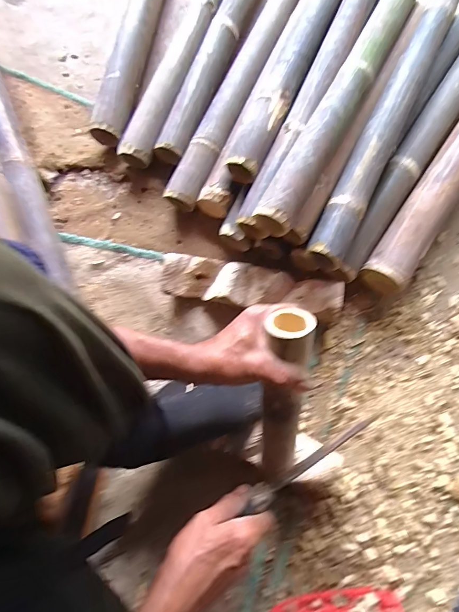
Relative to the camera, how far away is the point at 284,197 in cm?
49.3

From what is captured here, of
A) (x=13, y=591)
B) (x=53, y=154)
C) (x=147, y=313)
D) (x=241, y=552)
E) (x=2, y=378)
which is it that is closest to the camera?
(x=2, y=378)

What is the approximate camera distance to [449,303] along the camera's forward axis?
584 mm

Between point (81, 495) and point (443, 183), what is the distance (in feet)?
2.490

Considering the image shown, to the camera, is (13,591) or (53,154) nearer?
(13,591)

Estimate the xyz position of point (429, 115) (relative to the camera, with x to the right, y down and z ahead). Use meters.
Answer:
(0.379, -0.362, 0.597)

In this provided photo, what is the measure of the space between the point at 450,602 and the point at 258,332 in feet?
1.653

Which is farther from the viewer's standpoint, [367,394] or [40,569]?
[367,394]

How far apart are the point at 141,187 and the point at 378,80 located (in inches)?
19.58

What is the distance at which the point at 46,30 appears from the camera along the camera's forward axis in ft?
2.649

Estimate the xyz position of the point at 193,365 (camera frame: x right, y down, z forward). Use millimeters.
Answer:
(-34, 62, 392)

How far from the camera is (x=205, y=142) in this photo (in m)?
0.649

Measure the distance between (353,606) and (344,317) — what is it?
0.424 metres

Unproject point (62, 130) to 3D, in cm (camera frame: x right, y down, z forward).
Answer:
(-32.3, -35.4, 74.4)

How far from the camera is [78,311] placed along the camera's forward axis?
22.7cm

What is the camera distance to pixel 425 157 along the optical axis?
0.602 metres

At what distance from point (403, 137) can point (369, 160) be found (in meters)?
0.179

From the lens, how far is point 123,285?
0.665 meters

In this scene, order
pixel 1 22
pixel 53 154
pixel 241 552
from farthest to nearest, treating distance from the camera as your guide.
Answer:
pixel 1 22, pixel 53 154, pixel 241 552

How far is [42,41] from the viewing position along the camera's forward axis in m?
0.809

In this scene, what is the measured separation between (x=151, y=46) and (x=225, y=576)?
3.001ft

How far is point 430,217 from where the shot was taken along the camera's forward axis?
0.550 m

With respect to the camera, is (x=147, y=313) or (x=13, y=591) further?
(x=147, y=313)
